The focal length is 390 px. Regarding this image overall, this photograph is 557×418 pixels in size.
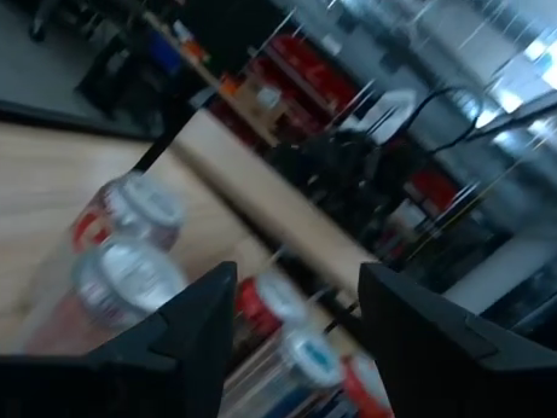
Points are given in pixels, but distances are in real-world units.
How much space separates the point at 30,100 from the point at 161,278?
2594mm

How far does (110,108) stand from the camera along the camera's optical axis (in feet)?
9.503

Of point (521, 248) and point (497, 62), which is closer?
point (497, 62)

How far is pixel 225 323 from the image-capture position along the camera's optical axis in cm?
8.6

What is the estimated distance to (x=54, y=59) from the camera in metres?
3.010

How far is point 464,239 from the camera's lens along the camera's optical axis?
412.8 cm

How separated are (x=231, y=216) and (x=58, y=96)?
2.440m

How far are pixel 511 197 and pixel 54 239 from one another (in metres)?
4.470

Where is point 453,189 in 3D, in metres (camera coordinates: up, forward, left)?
(0.197, 3.917, -1.726)

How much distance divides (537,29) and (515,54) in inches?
14.86

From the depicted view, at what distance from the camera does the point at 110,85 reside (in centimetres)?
288.7

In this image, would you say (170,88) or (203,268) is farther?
(170,88)

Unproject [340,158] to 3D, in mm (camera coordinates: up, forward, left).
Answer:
(74, 580, -90)

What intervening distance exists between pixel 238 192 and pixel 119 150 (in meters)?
0.330

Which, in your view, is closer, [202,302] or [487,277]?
[202,302]

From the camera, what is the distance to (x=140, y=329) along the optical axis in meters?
0.065

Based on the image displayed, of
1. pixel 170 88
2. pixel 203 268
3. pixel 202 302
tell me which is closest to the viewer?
pixel 202 302

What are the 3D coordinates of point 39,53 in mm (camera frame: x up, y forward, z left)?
(1172, 2875, 1806)

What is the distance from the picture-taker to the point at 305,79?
3769 mm

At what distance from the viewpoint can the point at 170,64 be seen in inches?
113.43

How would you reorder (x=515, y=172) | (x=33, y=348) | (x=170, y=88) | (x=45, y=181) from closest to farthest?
(x=33, y=348) → (x=45, y=181) → (x=170, y=88) → (x=515, y=172)

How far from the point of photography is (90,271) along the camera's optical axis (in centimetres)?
18.6

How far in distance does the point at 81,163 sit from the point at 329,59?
3591 mm
